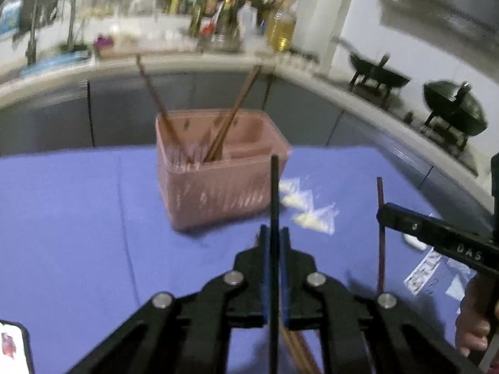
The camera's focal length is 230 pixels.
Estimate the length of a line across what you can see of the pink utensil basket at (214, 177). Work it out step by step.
True size ≈ 15.6 cm
Edges: (221, 109), (226, 221)
Apparent size = √((226 - 221)² + (221 - 109)²) = 112 px
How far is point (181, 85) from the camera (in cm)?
69.0
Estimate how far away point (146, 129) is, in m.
0.687
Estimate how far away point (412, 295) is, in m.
0.288
